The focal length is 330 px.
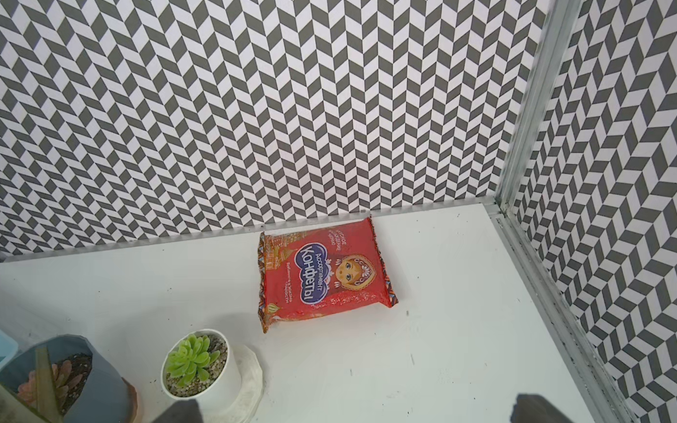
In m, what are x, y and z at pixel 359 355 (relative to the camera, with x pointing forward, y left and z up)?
(0.520, -0.034, -0.216)

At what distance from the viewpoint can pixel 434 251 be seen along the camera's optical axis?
2.145ft

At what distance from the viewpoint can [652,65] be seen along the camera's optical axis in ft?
1.26

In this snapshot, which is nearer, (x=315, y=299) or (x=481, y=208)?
(x=315, y=299)

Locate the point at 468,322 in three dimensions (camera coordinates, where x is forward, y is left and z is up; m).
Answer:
(0.548, -0.216, -0.174)

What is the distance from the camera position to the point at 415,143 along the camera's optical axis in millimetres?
634

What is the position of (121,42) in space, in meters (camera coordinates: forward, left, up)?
(0.479, 0.322, 0.232)

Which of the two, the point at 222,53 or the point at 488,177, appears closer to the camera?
the point at 222,53

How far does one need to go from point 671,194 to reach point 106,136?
81.9 cm

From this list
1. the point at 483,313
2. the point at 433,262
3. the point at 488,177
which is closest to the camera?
the point at 483,313

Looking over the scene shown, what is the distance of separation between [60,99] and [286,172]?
0.39 metres

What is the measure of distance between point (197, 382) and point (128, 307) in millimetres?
285

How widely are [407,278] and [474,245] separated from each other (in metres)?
0.16

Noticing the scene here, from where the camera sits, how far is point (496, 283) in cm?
59.6

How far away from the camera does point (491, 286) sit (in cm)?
59.3

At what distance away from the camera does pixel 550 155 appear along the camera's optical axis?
576 millimetres

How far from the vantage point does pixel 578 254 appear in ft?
1.75

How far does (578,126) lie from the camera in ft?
1.67

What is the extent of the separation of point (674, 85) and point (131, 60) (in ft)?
2.28

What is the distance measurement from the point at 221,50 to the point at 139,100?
16.7cm

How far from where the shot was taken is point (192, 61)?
0.51 m

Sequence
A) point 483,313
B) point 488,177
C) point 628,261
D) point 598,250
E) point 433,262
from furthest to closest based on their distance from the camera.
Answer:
1. point 488,177
2. point 433,262
3. point 483,313
4. point 598,250
5. point 628,261

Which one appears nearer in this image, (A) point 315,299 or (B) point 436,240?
(A) point 315,299
